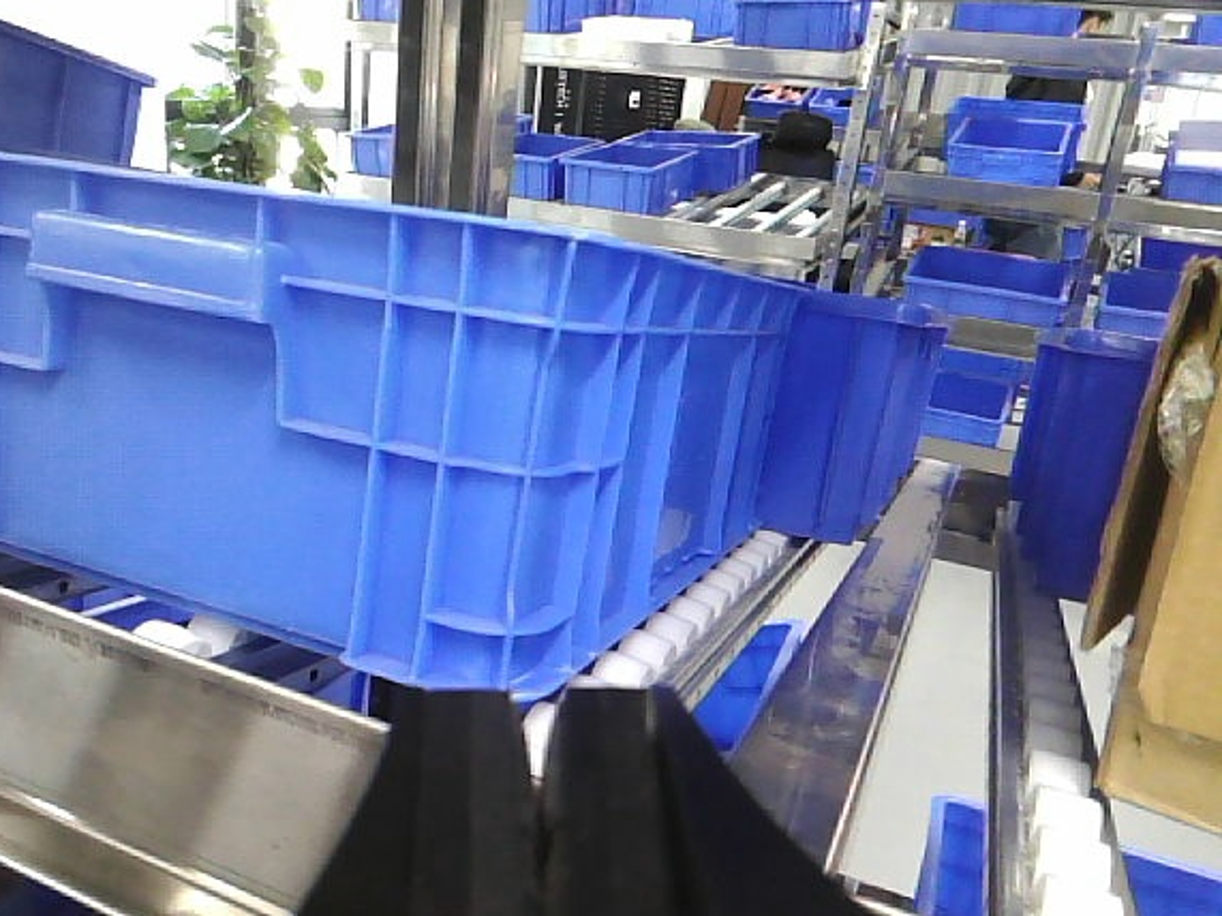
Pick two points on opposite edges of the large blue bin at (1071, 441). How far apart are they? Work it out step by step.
Actual size ≈ 16.0 cm
Edges: (1036, 570), (1101, 333)
Size in pixels = √((1101 − 1036)² + (570 − 333)²) = 246 px
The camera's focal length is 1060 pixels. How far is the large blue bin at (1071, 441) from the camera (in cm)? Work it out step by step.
Distance from the camera = focal length × actual size / size in pixels = 1060 × 16.0 / 246 = 68.9 cm
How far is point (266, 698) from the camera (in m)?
0.333
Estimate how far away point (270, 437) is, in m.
0.401
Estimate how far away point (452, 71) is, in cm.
105.9
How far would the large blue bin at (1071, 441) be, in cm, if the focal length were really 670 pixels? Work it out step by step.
Distance from the camera = focal length × actual size / size in pixels = 670 × 16.0 / 246 = 43.6 cm
